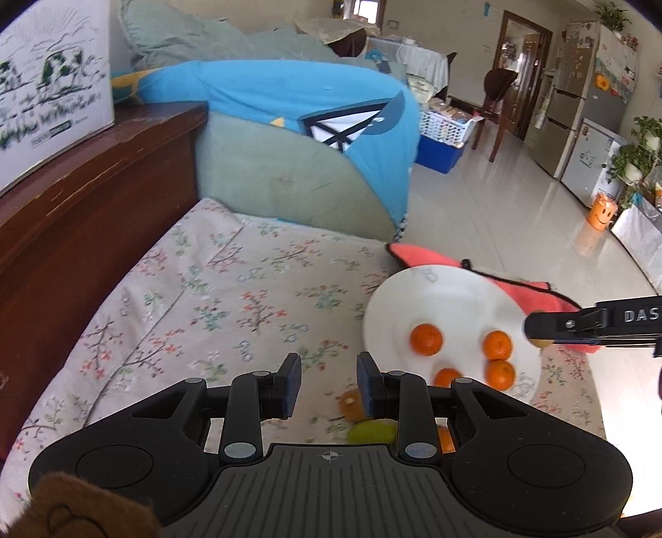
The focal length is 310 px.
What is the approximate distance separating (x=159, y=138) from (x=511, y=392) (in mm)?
458

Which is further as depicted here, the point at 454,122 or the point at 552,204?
the point at 552,204

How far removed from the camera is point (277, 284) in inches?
14.05

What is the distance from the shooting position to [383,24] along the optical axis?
321.9cm

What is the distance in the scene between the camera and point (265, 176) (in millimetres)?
422

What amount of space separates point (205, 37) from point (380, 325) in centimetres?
86.2

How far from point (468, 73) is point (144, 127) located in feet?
15.834

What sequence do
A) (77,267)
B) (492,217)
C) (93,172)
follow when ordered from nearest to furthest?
(93,172) → (77,267) → (492,217)

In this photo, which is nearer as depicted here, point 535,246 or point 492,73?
point 535,246

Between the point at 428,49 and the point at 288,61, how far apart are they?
2278 millimetres

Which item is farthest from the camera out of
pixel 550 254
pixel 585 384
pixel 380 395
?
pixel 550 254

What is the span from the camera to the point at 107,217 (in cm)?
24.5

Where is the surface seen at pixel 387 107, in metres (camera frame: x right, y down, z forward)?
(0.069, -0.223, 0.335)

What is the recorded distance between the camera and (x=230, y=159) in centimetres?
40.9

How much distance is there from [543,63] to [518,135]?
1.329 metres

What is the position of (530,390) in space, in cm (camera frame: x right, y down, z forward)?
(20.3, 10.7, 25.7)

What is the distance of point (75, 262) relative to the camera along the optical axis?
0.691 ft

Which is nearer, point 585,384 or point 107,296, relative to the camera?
point 107,296

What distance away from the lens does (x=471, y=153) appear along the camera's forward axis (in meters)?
2.216

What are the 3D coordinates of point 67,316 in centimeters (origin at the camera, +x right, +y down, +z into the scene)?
(-24.3, 2.8, 20.7)

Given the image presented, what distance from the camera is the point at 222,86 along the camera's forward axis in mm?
338

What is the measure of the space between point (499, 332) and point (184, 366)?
313mm

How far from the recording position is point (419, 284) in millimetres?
355
